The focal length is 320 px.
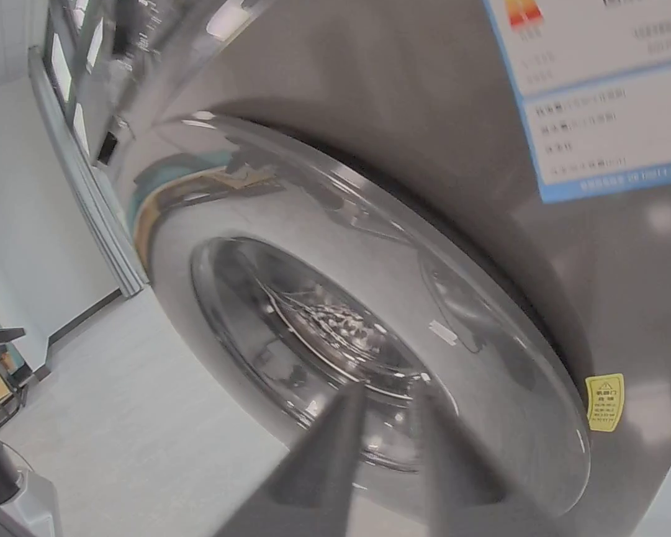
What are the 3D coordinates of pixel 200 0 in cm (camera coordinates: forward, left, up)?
(12.7, 7.6, 13.3)

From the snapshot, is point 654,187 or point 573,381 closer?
point 654,187

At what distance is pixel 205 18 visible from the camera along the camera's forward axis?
13.3 centimetres

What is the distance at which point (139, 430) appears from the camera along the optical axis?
1117mm

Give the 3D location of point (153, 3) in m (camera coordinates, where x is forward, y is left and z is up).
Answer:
(0.147, 0.121, 0.157)

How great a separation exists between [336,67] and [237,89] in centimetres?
6.8

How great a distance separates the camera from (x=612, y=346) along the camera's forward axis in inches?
4.47

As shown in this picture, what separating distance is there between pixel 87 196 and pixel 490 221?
12.230 feet

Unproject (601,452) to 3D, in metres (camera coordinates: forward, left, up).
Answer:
(0.155, -0.165, -0.129)

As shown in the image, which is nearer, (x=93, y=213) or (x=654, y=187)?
(x=654, y=187)

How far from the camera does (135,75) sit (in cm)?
20.0

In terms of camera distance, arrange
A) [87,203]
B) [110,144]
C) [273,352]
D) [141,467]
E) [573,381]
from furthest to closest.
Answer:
1. [87,203]
2. [141,467]
3. [273,352]
4. [110,144]
5. [573,381]

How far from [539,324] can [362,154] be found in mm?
112

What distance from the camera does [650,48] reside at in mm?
49

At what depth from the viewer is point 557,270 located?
11.1 cm

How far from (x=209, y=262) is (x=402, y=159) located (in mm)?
261

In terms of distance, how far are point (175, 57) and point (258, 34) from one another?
0.079m

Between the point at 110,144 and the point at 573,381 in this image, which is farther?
the point at 110,144

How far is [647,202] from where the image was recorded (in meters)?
0.075

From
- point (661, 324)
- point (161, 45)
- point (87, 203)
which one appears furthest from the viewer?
point (87, 203)

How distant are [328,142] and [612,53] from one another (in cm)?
11.8

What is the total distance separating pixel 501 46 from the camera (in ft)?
0.249

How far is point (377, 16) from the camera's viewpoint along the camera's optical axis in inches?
3.62
